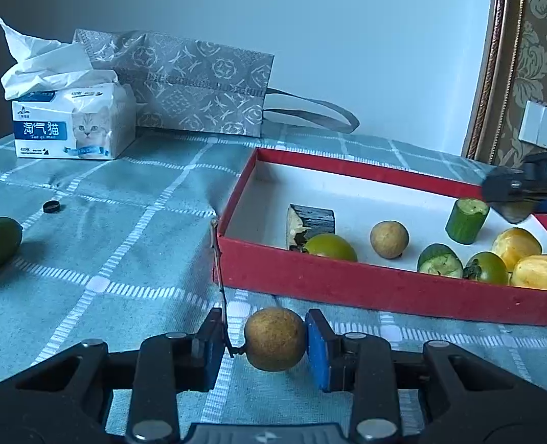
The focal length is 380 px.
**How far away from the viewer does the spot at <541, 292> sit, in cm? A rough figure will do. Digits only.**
20

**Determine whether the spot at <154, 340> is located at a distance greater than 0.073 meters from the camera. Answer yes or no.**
yes

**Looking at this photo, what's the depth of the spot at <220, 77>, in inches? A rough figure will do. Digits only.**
19

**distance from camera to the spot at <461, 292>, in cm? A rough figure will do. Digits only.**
21

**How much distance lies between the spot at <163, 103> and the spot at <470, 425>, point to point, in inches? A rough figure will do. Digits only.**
20

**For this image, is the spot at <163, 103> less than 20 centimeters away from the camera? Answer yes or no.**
no

